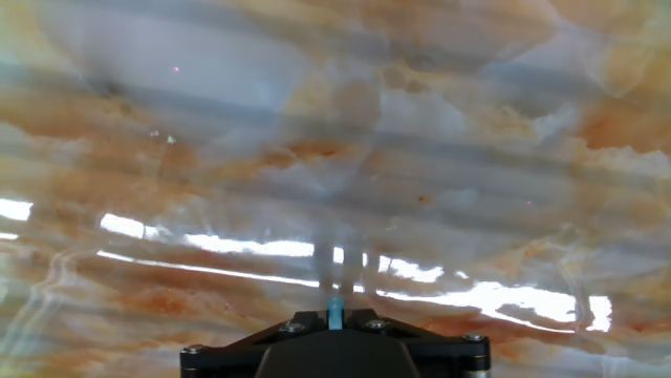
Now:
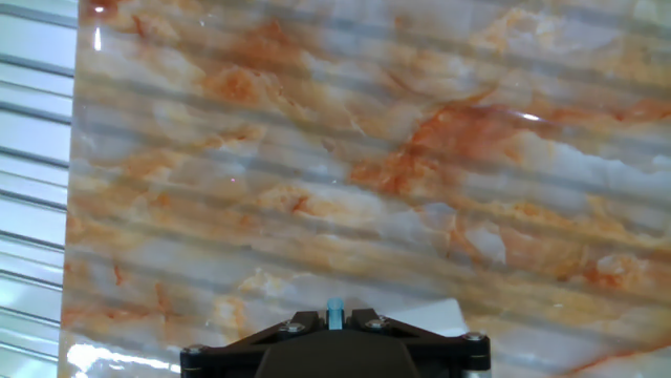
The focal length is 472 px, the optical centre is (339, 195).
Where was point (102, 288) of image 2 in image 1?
out of view
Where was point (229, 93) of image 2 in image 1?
[157, 310]
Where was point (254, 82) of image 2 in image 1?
[189, 301]
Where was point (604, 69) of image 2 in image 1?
[635, 294]
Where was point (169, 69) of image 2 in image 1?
[69, 290]
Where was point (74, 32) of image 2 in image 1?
out of view
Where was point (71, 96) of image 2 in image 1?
out of view
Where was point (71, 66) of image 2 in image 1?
out of view
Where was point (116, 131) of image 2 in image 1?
[24, 337]
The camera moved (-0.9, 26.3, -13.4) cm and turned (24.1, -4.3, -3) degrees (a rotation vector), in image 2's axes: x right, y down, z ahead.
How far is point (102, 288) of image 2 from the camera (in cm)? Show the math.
In image 1: out of view, so can't triangulate
Depth by eye: about 44.4 cm
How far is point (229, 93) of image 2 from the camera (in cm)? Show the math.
In image 1: (157, 310)
Lens distortion: small
Corrected for the turn = (157, 310) rotated by (-24.1, 4.3, 3) degrees = (150, 541)
Shift in y = 541 - 93 = 448 px
Pixels from centre = 541 - 195 = 346 px
Depth = (focal length * move down - pixels from centre * move ahead) / shift = (472 * 26.3 - 346 * (-13.4)) / 448 = (12413.6 - (-4636.4)) / 448 = 17050 / 448 = 38.1 cm
